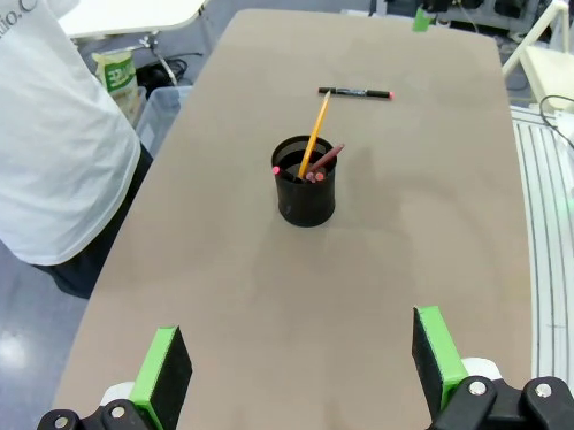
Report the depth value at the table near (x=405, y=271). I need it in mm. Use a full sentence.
The table near (x=405, y=271) has a depth from the camera of 537 mm.
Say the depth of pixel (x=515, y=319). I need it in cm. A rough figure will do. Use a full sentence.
Relative to the camera, pixel (x=515, y=319) sits at a depth of 49 cm.
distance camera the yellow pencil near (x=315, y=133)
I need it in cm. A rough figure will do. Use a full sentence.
The yellow pencil near (x=315, y=133) is at a depth of 53 cm.
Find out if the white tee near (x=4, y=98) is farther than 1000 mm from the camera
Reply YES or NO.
NO.
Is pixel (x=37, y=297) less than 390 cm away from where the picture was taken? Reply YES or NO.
YES.
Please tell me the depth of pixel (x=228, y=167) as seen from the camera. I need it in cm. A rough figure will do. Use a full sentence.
The depth of pixel (x=228, y=167) is 65 cm.
